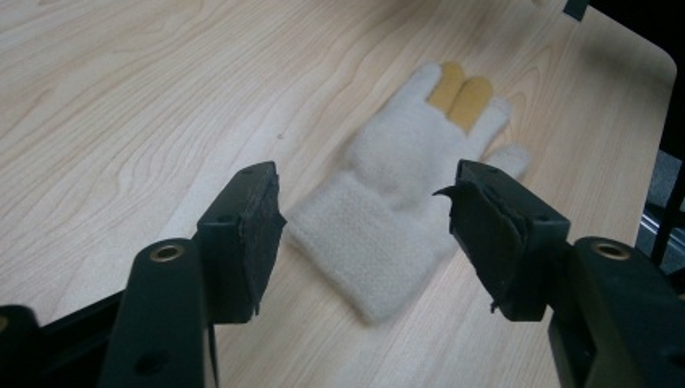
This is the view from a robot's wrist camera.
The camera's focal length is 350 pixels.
What's the distance to the spot at (638, 188) from the camera position? [cm] Digits only.
Answer: 26.8
What's the distance to the spot at (191, 143) from the camera position? [cm] Digits only.
Answer: 20.9
What's the distance to the spot at (598, 228) from the camera position? [cm] Digits only.
Answer: 24.3
What's the distance to the spot at (533, 233) from the camera position? [cm] Digits only.
Answer: 7.5
